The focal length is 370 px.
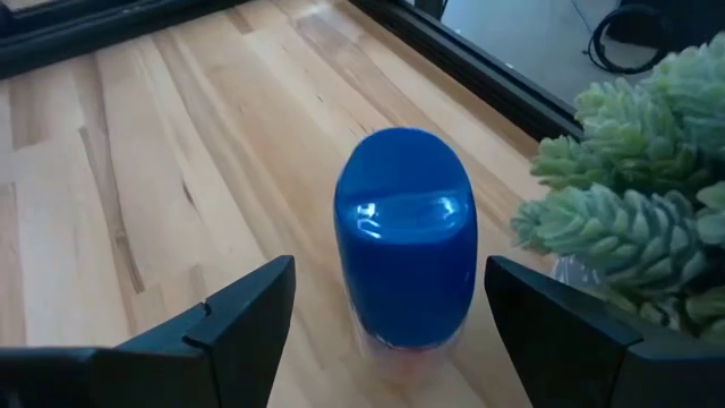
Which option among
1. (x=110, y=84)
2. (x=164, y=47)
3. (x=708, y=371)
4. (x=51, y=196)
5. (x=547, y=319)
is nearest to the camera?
(x=708, y=371)

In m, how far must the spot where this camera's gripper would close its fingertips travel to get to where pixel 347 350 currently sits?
0.07

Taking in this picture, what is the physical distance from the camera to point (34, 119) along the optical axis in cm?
26.8

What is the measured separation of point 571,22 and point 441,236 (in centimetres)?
228.6

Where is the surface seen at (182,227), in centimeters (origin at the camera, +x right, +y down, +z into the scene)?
(-10.0, 1.2, 20.6)

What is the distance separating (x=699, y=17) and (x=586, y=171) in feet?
6.71

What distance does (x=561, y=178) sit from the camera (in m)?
0.12

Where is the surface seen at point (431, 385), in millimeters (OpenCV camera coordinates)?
(30, 75, 153)

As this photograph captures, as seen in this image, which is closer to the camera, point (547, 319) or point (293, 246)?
point (547, 319)

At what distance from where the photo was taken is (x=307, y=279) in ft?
0.60

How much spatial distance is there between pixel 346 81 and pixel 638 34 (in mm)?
1945

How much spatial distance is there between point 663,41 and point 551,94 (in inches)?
75.69

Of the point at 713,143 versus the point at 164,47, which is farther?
the point at 164,47

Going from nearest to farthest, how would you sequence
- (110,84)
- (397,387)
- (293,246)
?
(397,387), (293,246), (110,84)

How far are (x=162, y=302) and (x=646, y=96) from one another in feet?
0.68

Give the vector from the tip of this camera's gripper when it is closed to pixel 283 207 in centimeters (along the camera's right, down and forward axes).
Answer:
(-5.5, -1.8, 10.2)

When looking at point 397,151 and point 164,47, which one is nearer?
point 397,151

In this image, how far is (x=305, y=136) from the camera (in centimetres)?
24.5

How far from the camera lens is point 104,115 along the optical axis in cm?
26.8

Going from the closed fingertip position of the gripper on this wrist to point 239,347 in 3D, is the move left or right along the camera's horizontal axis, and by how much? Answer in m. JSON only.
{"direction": "left", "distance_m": 0.033}

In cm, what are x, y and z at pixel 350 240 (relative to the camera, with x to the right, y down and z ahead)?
(-0.2, 0.9, 9.6)

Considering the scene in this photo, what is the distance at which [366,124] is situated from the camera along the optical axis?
0.25 m

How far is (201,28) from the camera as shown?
33.6cm

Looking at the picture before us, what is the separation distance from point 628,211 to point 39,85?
39.6 cm

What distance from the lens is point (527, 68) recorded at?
1.66m

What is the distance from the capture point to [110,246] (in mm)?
200

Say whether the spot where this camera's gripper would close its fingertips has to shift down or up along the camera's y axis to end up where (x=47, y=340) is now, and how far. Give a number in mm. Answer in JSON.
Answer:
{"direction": "down", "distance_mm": 45}
